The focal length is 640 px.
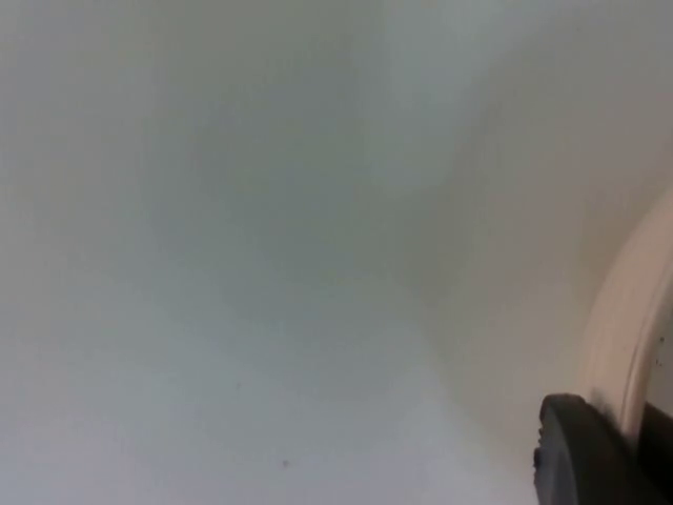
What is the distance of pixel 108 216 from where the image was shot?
0.552 ft

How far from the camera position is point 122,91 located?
0.164m

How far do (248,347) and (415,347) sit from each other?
0.044 m

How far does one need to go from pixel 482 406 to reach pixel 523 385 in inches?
0.48

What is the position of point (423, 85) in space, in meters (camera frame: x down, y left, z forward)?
(-0.045, -0.021, 0.161)

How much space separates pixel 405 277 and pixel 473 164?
1.32 inches

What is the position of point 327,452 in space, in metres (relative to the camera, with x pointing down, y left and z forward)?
(0.051, 0.004, 0.175)

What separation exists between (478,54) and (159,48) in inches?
3.12

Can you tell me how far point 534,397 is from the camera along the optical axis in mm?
171

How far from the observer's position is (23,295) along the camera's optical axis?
172 mm

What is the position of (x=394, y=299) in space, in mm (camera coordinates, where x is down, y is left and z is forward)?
(9, -14, 169)

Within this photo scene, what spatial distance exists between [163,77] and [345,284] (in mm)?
70

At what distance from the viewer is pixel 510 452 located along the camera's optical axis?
0.569ft

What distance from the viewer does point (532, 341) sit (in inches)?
6.63

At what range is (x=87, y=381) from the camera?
0.174m

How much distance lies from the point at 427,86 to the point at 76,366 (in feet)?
0.386

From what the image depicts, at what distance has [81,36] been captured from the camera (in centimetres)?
16.2

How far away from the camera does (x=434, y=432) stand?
173mm
